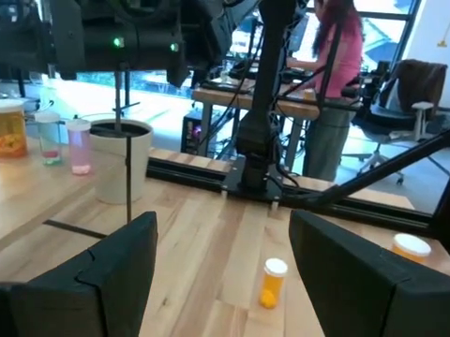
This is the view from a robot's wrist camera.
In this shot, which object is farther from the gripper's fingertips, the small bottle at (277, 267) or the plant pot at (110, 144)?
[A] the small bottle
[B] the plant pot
B
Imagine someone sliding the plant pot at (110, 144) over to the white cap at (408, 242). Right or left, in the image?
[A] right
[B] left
A
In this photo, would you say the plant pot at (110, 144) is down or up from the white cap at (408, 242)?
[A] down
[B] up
B
